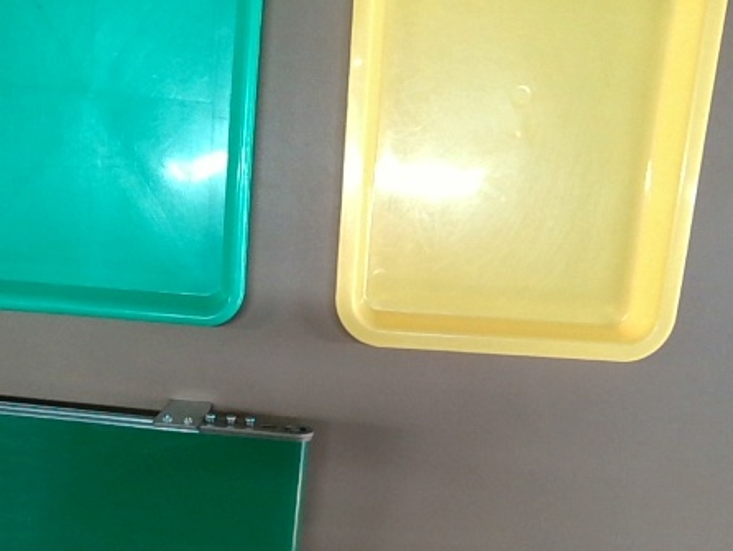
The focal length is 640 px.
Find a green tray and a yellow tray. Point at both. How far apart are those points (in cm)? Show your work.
Green tray: at (81, 79), depth ≈ 47.7 cm
Yellow tray: at (530, 83), depth ≈ 48.3 cm
Offset in the image plane ≈ 34.1 cm
Depth offset = 48.3 − 47.7 = 0.6 cm
Total distance = √(offset in the image plane² + depth offset²) = √(34.1² + 0.6²) = 34.1 cm
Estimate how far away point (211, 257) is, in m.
0.50
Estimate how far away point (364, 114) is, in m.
0.46
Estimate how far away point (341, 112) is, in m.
0.49
